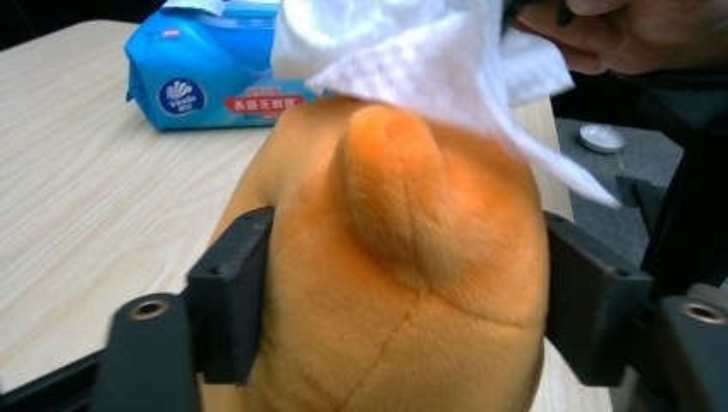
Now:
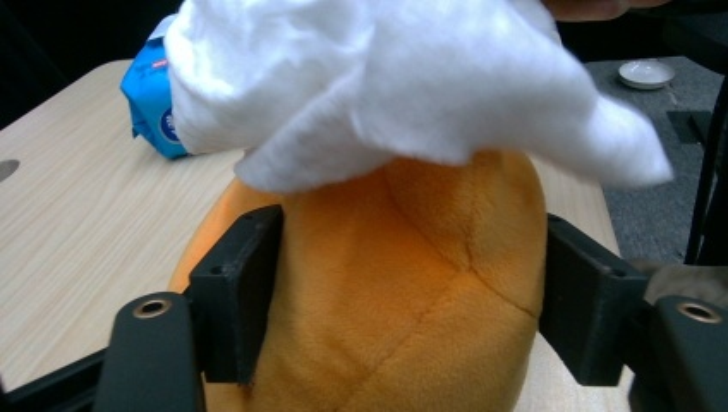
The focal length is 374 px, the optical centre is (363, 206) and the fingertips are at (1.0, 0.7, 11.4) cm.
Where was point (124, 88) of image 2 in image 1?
[128, 49]
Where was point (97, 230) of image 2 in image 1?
[70, 189]
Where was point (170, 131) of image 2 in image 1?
[168, 102]
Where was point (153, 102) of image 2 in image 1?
[157, 69]
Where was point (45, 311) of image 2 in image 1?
out of view
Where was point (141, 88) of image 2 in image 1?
[147, 52]
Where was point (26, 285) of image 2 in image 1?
out of view
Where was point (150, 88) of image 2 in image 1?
[156, 54]
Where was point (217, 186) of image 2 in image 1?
[209, 166]
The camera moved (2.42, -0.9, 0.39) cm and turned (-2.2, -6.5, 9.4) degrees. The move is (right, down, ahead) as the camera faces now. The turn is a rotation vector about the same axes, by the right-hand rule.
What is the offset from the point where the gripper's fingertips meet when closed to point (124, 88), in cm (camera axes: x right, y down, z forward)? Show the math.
Same point in image 1: (128, 49)
Lens distortion: small
Without the rotation = (128, 49) rotated by (2.2, 6.5, -9.4) degrees = (159, 78)
Disparity in x = 159 − 124 = 35 px
Pixels from centre = 159 − 363 = -204 px
Depth = (focal length × move right − pixels from centre × move ahead) ÷ disparity = (374 × 2.42 − (-204) × 0.39) ÷ 35 = (905.08 − (-79.56)) ÷ 35 = 984.64 ÷ 35 = 28.1 cm
Right of the camera ≈ -18.2 cm
Down from the camera ≈ -9.0 cm
Offset = (right, down, depth) − fingertips = (-18.2, -9.0, 28.1) − (1.0, 0.7, 11.4) = (-19.2, -9.7, 16.7) cm
If I closed now, would that point be between the fingertips? no
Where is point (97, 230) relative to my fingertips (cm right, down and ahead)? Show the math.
Same point in image 1: (70, 189)
Lens distortion: small
Without the rotation = (70, 189) rotated by (2.2, 6.5, -9.4) degrees = (133, 218)
Disparity in x = 133 − 97 = 36 px
Pixels from centre = 133 − 363 = -230 px
Depth = (focal length × move right − pixels from centre × move ahead) ÷ disparity = (374 × 2.42 − (-230) × 0.39) ÷ 36 = (905.08 − (-89.7)) ÷ 36 = 994.78 ÷ 36 = 27.6 cm
Right of the camera ≈ -19.9 cm
Down from the camera ≈ 1.8 cm
Offset = (right, down, depth) − fingertips = (-19.9, 1.8, 27.6) − (1.0, 0.7, 11.4) = (-20.9, 1.1, 16.2) cm
If I closed now, would that point be between the fingertips? no
